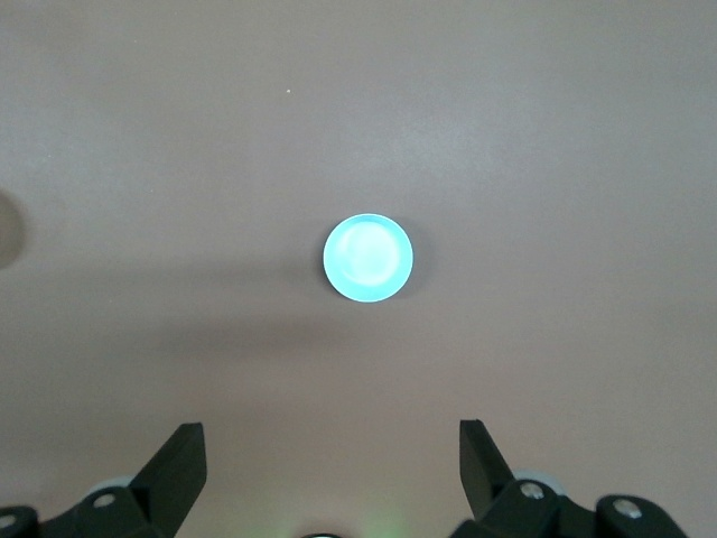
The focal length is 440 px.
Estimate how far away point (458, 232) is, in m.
0.610
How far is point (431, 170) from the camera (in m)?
0.596
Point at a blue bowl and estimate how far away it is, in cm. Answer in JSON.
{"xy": [366, 251], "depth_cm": 60.1}
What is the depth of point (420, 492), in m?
0.678
